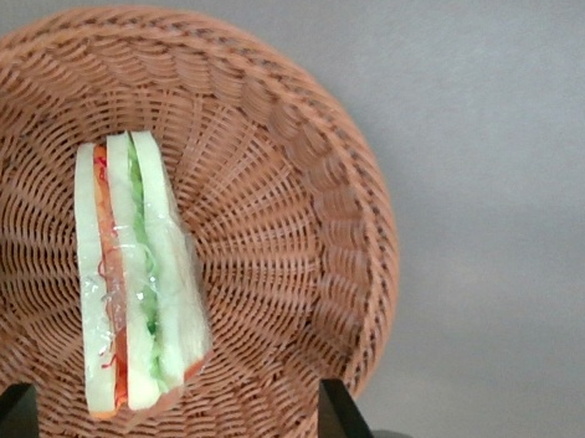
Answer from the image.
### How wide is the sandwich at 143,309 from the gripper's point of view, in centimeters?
5.8 centimeters, roughly.

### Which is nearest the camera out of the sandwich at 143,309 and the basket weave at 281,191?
The sandwich, by the look of it.

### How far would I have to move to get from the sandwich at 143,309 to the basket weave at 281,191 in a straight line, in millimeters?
Just about 118 millimeters.

